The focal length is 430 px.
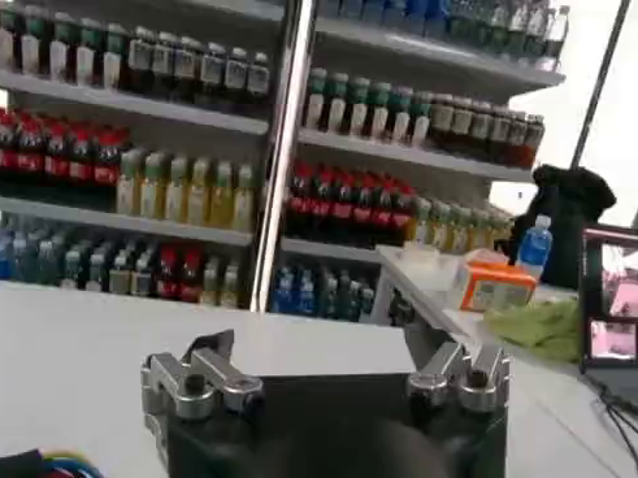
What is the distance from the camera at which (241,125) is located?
1332mm

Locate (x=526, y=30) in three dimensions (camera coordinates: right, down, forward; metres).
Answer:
(0.696, -0.697, 1.452)

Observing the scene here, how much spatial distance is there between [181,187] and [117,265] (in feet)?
1.06

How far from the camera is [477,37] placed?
1.45 metres

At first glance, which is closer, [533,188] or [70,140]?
[70,140]

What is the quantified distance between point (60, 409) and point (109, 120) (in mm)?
1400

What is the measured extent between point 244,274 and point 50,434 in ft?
3.74

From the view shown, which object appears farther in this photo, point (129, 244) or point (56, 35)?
point (129, 244)

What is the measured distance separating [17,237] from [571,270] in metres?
1.75

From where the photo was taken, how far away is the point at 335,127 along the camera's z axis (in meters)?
1.41

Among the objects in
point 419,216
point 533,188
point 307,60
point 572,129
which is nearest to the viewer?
point 307,60

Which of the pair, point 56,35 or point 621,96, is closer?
point 56,35

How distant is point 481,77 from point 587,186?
559mm

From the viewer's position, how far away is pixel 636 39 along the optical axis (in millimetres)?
2081

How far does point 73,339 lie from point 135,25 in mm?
1367

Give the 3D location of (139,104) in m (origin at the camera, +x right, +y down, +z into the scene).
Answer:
(-0.532, -0.398, 1.268)

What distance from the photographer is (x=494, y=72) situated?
1486 mm

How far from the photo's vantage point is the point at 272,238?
1.29 meters

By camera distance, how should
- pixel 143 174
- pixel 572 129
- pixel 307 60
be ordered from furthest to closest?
pixel 572 129, pixel 143 174, pixel 307 60

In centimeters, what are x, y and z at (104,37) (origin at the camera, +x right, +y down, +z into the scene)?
(-63.6, -59.8, 126.4)

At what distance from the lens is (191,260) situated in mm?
1415

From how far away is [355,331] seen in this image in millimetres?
684

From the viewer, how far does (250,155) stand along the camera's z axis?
1.70 m
